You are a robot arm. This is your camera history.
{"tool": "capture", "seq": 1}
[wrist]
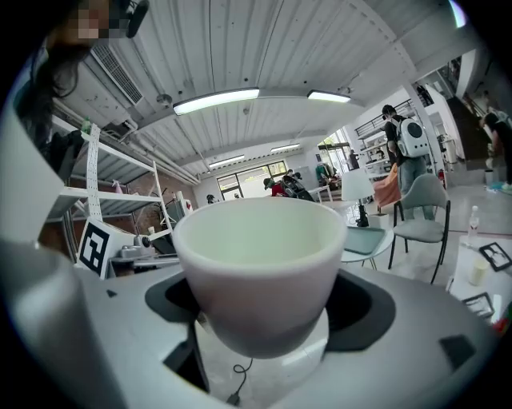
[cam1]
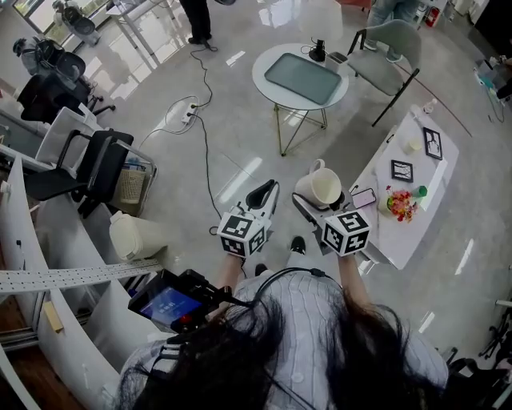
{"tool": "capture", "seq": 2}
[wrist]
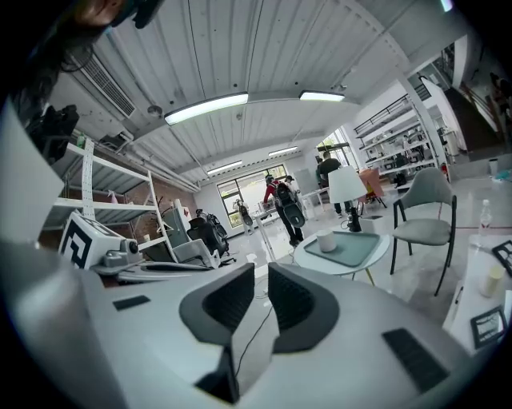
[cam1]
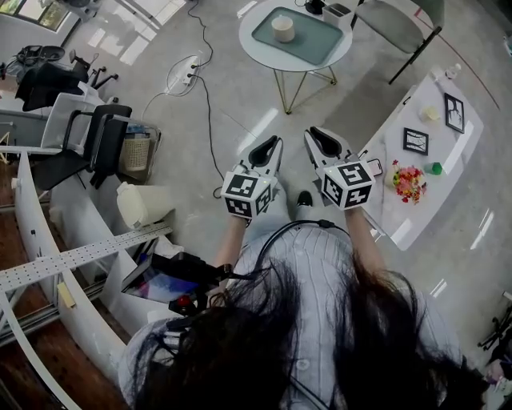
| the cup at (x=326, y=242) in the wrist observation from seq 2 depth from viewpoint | 0.50 m |
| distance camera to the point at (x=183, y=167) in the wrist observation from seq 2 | 3.24 m |
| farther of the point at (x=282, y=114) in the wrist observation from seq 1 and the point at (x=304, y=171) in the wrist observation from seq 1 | the point at (x=304, y=171) in the wrist observation from seq 1 |
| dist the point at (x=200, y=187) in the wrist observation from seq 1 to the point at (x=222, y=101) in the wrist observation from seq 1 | 3.82 m |
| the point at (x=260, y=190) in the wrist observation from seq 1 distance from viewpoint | 4.95 m |
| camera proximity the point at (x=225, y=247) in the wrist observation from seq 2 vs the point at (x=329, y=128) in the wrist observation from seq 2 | the point at (x=225, y=247) in the wrist observation from seq 2 |
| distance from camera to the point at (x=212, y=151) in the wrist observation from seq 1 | 3.30 m |
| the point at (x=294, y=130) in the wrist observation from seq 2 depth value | 3.50 m |
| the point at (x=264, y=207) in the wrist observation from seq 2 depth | 2.40 m |
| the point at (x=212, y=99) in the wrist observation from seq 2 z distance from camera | 1.25 m |
